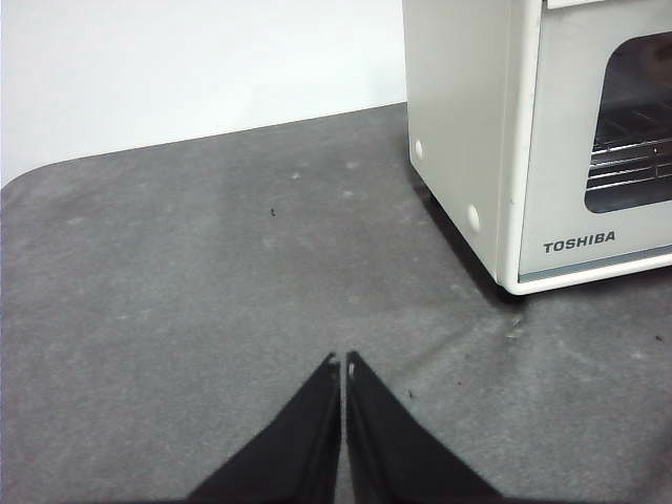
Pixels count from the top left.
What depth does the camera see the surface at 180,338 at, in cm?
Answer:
~32.6 cm
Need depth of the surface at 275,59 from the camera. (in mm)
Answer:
~659 mm
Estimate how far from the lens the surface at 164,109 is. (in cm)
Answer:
~67.3 cm
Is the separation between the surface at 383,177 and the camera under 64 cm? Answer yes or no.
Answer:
Yes
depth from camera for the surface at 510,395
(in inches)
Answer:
~9.9 in
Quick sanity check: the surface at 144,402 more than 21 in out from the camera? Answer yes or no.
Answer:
No
